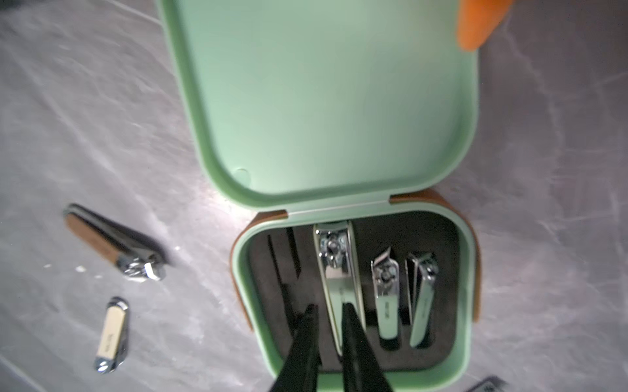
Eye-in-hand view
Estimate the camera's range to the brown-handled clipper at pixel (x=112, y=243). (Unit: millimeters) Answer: approximately 119 mm
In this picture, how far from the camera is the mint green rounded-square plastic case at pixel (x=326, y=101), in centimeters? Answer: approximately 9.2 cm
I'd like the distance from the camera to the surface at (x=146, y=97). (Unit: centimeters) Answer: approximately 10.1 cm
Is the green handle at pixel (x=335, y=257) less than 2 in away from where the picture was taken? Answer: no
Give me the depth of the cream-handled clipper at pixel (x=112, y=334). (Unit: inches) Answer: approximately 5.8 in
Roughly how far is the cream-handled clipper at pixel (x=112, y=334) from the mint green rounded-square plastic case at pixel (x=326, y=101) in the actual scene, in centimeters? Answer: approximately 19.5 cm
